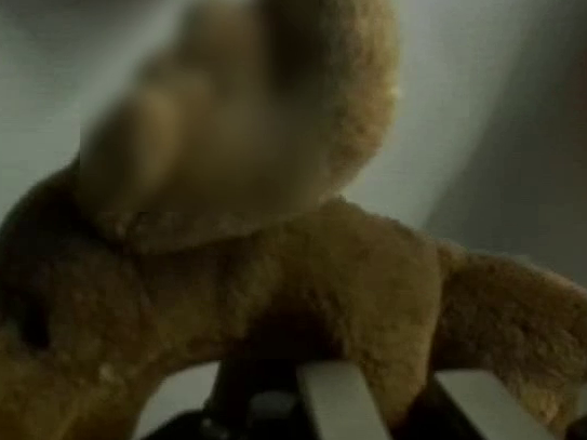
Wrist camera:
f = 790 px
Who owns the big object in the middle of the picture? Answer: Can't tell from the photo.
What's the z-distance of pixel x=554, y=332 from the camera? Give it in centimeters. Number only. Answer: 14.5
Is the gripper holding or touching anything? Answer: It's right up against a brown plush toy, but whether it's gripping it is unclear.
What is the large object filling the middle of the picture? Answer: A fuzzy brown stuffed toy.
